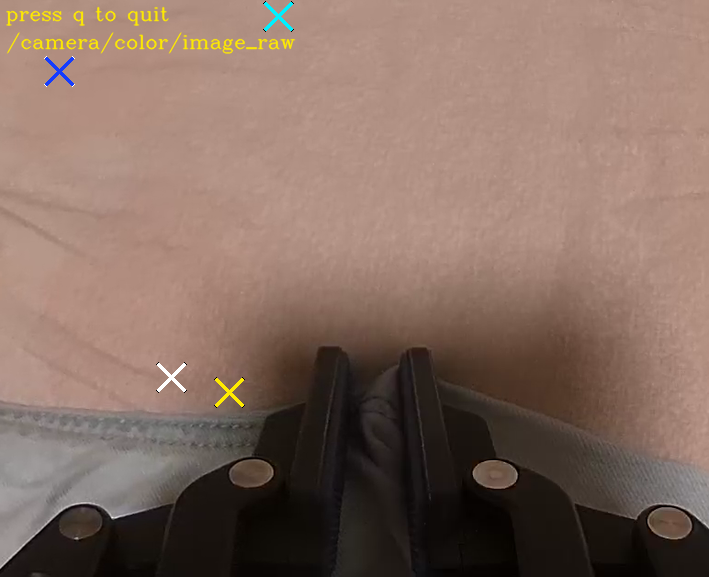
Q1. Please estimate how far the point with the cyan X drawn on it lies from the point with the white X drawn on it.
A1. 113 millimeters

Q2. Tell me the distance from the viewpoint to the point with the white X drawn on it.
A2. 123 millimeters

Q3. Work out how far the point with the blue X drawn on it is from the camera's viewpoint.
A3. 170 millimeters

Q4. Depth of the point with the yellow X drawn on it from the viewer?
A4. 120 millimeters

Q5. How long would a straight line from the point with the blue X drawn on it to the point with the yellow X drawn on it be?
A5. 134 millimeters

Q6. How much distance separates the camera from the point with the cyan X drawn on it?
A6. 161 millimeters

